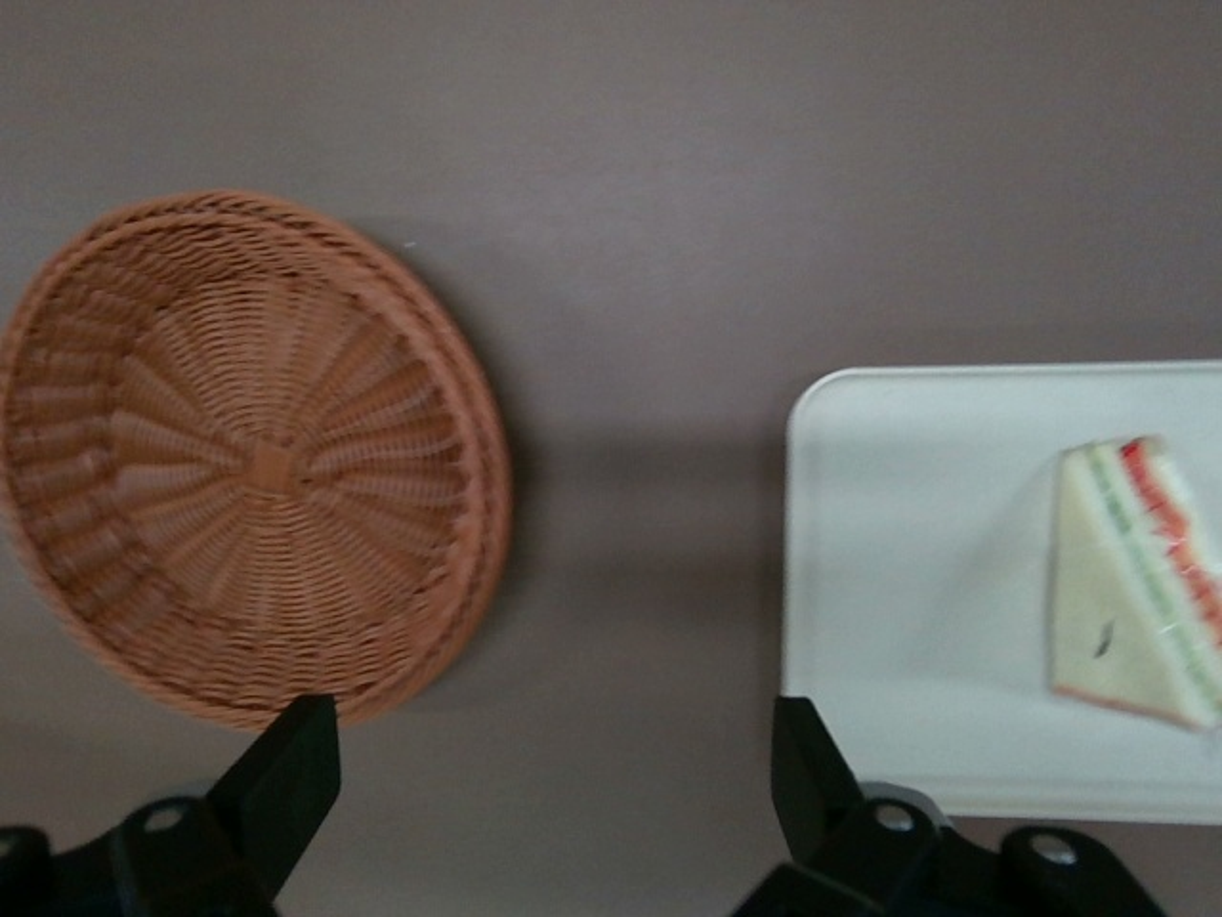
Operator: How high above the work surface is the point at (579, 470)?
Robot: approximately 0 mm
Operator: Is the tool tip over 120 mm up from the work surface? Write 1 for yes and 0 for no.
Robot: 1
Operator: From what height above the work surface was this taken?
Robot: approximately 412 mm
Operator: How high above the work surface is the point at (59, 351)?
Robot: approximately 40 mm
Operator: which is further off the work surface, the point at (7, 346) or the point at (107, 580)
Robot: the point at (7, 346)
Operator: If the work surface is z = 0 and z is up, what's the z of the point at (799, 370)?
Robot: approximately 0 mm
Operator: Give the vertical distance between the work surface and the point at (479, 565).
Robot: approximately 58 mm
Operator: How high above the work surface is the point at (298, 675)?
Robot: approximately 32 mm
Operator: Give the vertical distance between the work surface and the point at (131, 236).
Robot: approximately 54 mm
